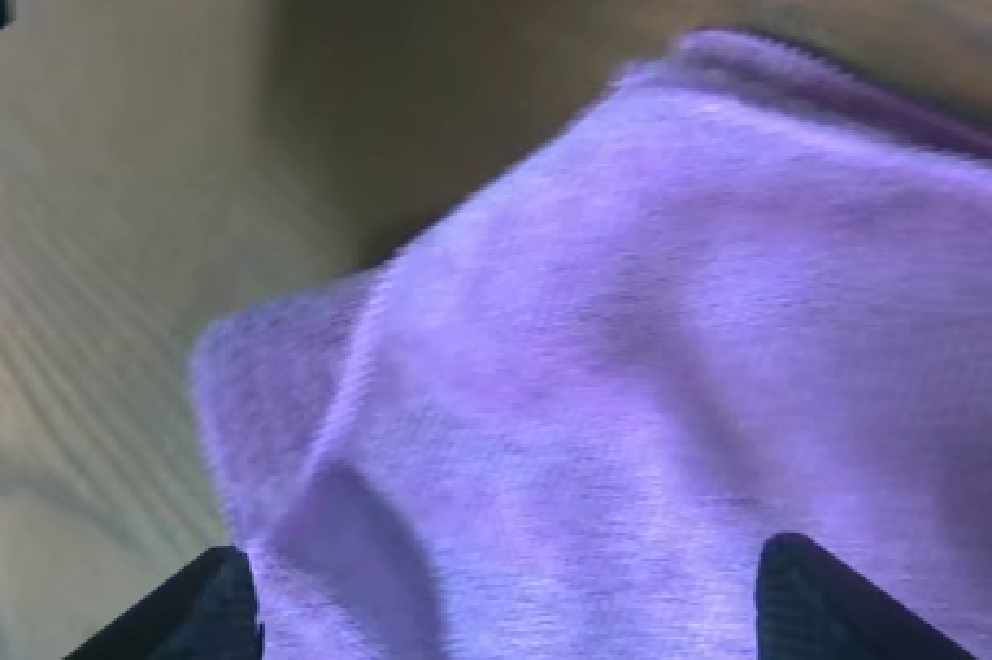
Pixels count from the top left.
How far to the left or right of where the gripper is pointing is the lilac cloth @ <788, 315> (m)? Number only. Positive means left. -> -0.058
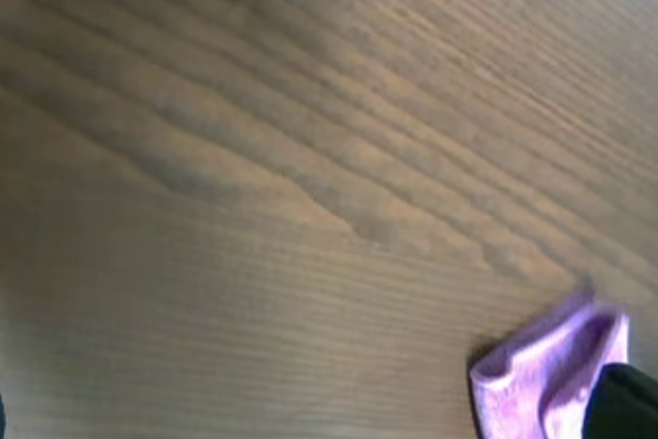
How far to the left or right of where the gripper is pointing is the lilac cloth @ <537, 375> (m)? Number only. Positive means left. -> -0.129
